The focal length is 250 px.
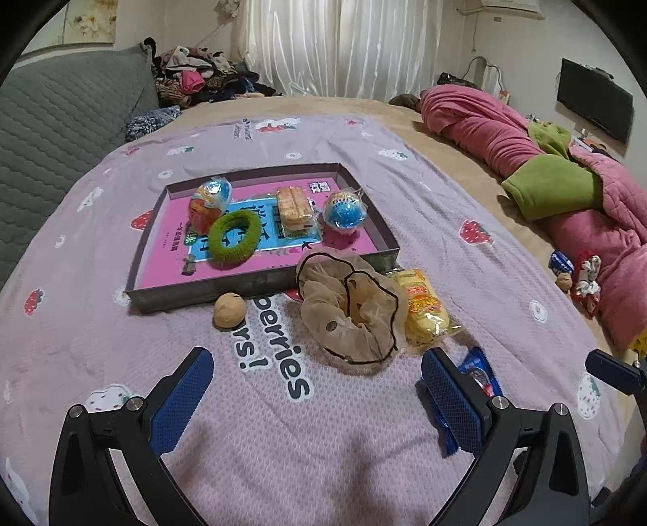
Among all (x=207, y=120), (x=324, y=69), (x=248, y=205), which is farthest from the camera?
(x=324, y=69)

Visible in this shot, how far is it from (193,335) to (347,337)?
0.146 metres

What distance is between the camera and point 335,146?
506 mm

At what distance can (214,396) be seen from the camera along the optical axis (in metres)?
0.172

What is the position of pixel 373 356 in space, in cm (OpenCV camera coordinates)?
(4.2, 6.2, 18.6)

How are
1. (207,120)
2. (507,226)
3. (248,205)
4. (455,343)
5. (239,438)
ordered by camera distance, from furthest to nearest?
(207,120) > (507,226) > (248,205) > (455,343) > (239,438)

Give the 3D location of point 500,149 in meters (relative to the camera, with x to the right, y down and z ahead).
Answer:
(0.526, -0.371, 0.514)

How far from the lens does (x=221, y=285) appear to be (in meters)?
0.232

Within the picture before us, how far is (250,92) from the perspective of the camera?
146.6cm

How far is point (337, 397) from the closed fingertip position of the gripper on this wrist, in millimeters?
75

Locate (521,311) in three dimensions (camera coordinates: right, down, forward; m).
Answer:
(0.252, 0.042, 0.234)

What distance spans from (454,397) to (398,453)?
10.7 cm

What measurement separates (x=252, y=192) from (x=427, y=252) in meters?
0.280

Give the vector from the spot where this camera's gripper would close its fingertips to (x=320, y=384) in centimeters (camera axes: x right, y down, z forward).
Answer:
(0.1, 5.0, 5.4)

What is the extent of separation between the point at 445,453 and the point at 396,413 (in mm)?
57

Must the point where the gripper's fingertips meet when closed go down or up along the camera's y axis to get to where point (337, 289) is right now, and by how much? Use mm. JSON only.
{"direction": "up", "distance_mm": 25}

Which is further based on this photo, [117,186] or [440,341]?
[117,186]

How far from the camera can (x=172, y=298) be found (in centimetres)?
22.6

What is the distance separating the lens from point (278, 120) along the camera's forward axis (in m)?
0.692

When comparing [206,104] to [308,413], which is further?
[206,104]

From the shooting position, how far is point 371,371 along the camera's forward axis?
19.2cm

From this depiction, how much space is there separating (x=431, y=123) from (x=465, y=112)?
0.494 feet

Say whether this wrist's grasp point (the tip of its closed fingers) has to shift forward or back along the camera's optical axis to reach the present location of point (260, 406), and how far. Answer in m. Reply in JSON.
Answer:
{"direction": "forward", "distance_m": 0.039}

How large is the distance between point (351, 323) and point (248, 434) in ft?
0.394

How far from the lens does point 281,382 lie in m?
0.188

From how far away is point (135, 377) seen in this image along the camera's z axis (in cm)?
17.0

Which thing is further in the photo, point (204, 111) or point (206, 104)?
point (206, 104)
